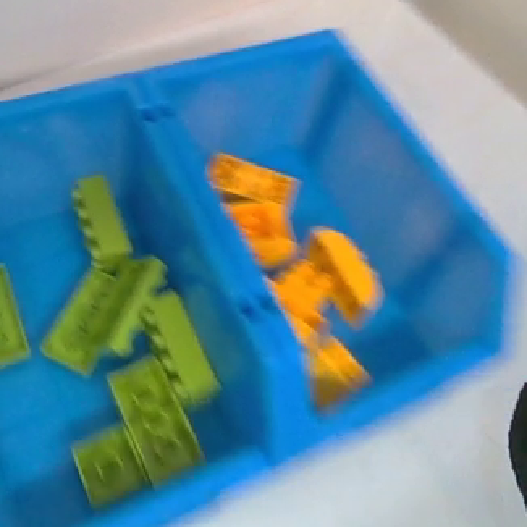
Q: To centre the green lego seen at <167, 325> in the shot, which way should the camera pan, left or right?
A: left
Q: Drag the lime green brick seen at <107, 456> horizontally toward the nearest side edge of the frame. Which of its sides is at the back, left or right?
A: right
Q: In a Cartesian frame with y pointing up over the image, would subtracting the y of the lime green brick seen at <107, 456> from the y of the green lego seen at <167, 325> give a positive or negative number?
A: positive
